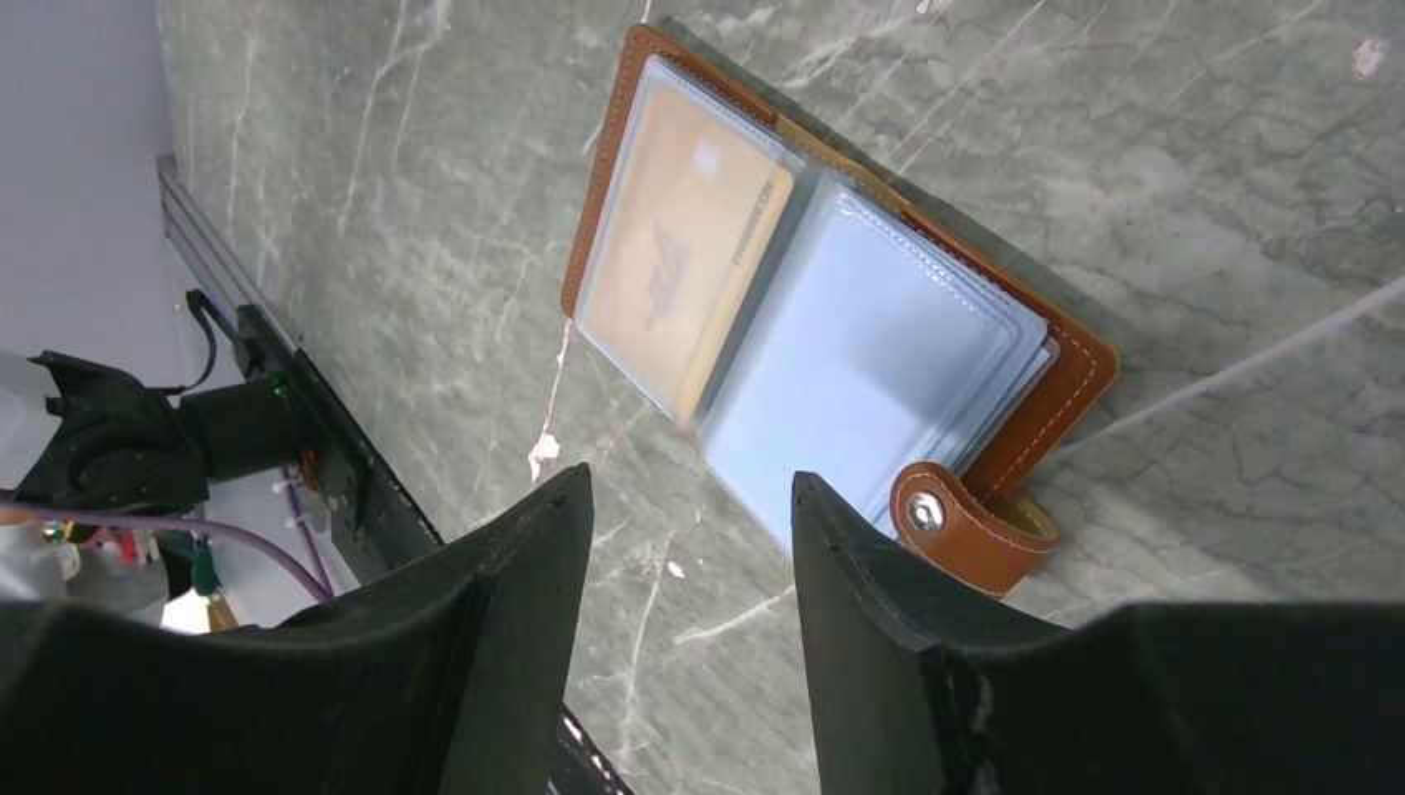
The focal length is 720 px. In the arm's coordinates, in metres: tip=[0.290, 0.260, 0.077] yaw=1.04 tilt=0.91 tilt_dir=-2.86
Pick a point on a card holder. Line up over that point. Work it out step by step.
Card holder: at (938, 439)
Where the gripper would land: (835, 422)
Gap right in the picture: about 0.029 m
Gap up in the picture: about 0.002 m
Picture right, in the arm's axes = (cos(yaw), sin(yaw)) = (cos(1.04), sin(1.04)) = (0.506, 0.862)
Picture up, in the arm's axes = (-sin(yaw), cos(yaw)) = (-0.862, 0.506)
Move = gap right * picture right + gap up * picture up = 0.029 * (0.506, 0.862) + 0.002 * (-0.862, 0.506) = (0.013, 0.026) m
Target = tip + move = (0.290, 0.260) + (0.013, 0.026) = (0.303, 0.286) m
Length of the move = sqrt(0.013^2 + 0.026^2) = 0.029 m
Lined up before the move (within 0.02 m)? 0.029 >= 0.02, so no
